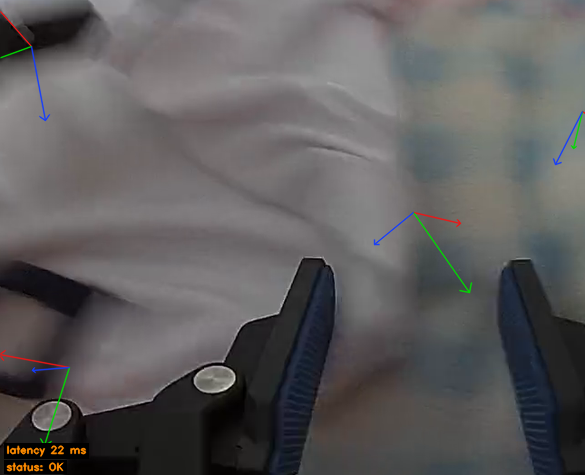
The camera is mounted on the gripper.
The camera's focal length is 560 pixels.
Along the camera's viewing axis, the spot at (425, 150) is 14.5 cm out.
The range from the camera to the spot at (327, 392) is 13.2 cm.
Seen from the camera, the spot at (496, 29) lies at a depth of 15.1 cm.
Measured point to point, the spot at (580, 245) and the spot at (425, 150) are 5.1 cm apart.
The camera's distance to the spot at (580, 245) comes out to 11.1 cm.
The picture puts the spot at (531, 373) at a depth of 8.5 cm.
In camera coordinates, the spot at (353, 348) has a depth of 12.7 cm.
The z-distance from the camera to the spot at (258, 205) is 15.3 cm.
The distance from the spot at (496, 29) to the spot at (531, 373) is 11.1 cm.
